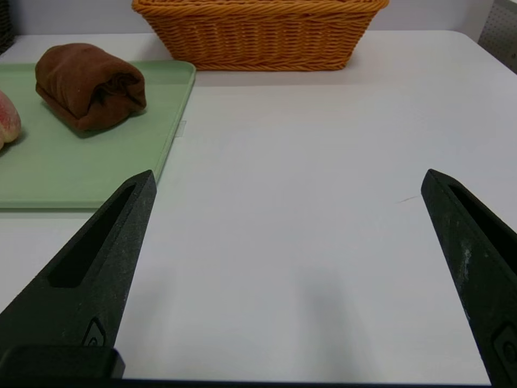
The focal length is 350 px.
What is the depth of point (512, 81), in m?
0.411
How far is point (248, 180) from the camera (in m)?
0.285
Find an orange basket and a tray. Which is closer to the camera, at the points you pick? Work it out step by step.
Orange basket: pixel (260, 33), depth ~ 40.1 cm
Tray: pixel (72, 172), depth ~ 29.6 cm
Comparison: 29.6 < 40.1
Closer to the camera: tray
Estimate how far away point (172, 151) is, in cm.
32.0
